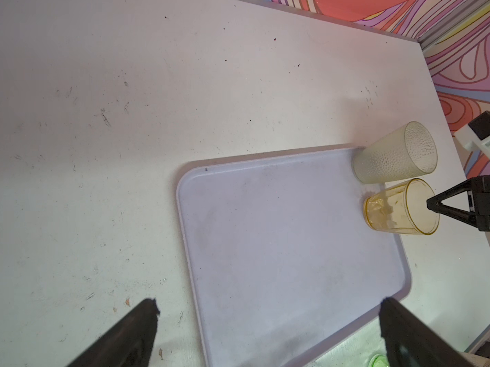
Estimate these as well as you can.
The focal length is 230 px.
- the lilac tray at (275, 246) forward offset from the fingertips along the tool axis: 196 mm
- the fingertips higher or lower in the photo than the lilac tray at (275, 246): lower
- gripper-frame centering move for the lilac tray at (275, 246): right by 15 mm and down by 138 mm
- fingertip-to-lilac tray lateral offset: right by 15 mm
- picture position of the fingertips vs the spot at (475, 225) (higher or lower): lower
